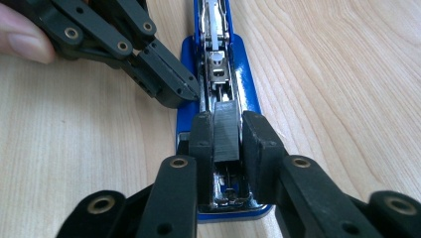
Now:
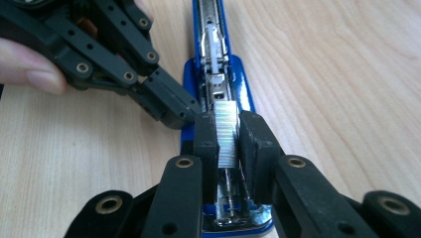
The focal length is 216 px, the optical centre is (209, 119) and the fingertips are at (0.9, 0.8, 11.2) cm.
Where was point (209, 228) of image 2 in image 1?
[205, 209]
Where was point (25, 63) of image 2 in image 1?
[6, 25]
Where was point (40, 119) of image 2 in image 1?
[26, 94]
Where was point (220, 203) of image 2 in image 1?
[218, 183]
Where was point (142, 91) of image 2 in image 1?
[137, 64]
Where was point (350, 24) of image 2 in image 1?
[356, 7]
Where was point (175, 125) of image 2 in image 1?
[171, 103]
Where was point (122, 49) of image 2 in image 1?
[116, 18]
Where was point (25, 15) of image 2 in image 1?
out of view
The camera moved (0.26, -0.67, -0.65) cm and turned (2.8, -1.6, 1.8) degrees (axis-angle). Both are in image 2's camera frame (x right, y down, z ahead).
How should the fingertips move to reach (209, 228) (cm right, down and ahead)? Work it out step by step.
Same point in image 1: (205, 209)
Lens distortion: small
With the camera's turn undone = (205, 209) rotated by (-2.8, 1.6, -1.8) degrees = (214, 222)
Parallax in y = 222 - 228 = -6 px, too small to triangulate
Depth by eye ≈ 11.1 cm
Right of the camera = (x - centre x) × depth / focal length = (209 - 209) × 11.1 / 216 = 0.0 cm
Down from the camera = (y - centre y) × depth / focal length = (228 - 119) × 11.1 / 216 = 5.6 cm
From the fingertips = (right, down, depth) - fingertips = (0.0, 5.6, 11.1) - (0.9, 0.8, 11.2) = (-0.9, 4.8, -0.1) cm
Between the fingers? no
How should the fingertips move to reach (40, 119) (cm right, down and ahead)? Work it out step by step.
Same point in image 1: (26, 94)
Lens distortion: small
With the camera's turn undone = (26, 94) rotated by (-2.8, 1.6, -1.8) degrees = (36, 111)
Parallax in y = 111 - 119 = -8 px, too small to triangulate
Depth by eye ≈ 17.2 cm
Right of the camera = (x - centre x) × depth / focal length = (40 - 209) × 17.2 / 216 = -13.5 cm
Down from the camera = (y - centre y) × depth / focal length = (119 - 119) × 17.2 / 216 = 0.0 cm
From the fingertips = (right, down, depth) - fingertips = (-13.5, 0.0, 17.2) - (0.9, 0.8, 11.2) = (-14.4, -0.8, 6.0) cm
Between the fingers? no
